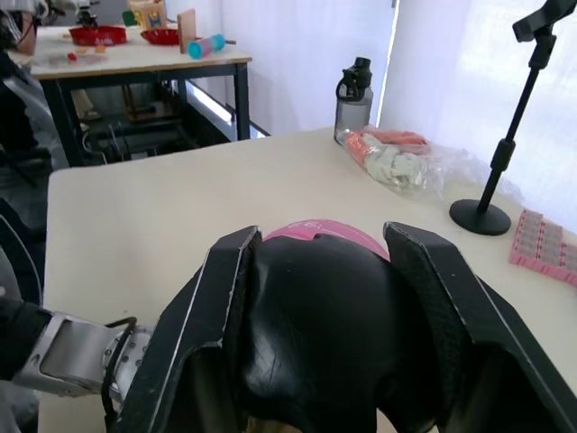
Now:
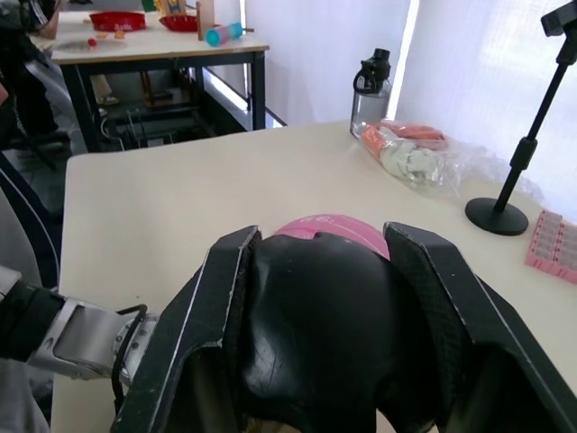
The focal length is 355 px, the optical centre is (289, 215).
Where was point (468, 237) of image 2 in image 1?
[454, 238]
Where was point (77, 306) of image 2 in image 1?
[65, 320]
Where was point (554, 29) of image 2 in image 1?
[526, 35]
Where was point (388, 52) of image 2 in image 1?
[369, 61]
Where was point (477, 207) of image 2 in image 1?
[461, 209]
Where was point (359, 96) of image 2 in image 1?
[342, 104]
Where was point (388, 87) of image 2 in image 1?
[369, 94]
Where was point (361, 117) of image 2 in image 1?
[345, 124]
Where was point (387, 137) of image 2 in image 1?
[370, 143]
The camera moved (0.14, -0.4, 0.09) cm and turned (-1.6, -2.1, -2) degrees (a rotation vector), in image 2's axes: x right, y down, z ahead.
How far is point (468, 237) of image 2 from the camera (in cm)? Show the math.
Same point in image 1: (454, 238)
Lens distortion: small
Corrected for the turn = (454, 238) rotated by (1.6, 2.1, 2) degrees = (469, 234)
Parallax in y = 234 − 237 = -3 px, too small to triangulate
Depth ≈ 58.5 cm
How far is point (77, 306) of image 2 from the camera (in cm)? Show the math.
Same point in image 1: (65, 320)
Lens distortion: small
Corrected for the turn = (65, 320) rotated by (1.6, 2.1, 2) degrees = (81, 300)
Parallax in y = 300 − 306 = -6 px, too small to triangulate
Depth ≈ 31.6 cm
